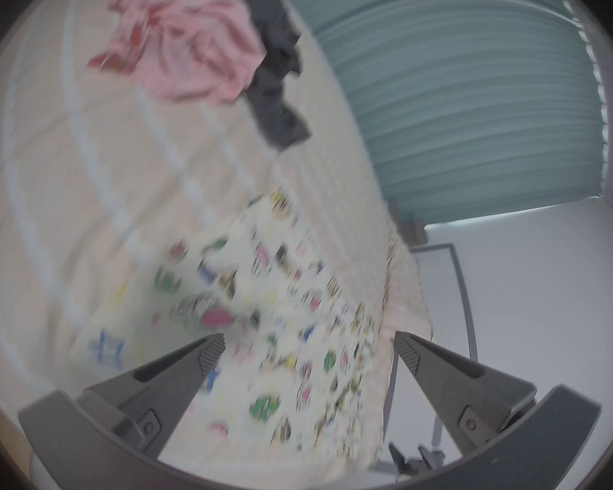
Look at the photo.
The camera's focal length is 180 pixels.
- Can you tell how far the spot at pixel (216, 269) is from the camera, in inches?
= 6.8
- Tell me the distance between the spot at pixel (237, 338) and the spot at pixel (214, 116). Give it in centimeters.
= 27.3
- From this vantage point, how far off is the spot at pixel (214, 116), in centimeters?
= 19.6
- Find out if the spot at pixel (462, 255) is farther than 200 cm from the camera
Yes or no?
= No
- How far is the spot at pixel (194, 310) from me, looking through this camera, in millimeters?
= 135
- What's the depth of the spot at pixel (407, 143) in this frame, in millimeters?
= 1134
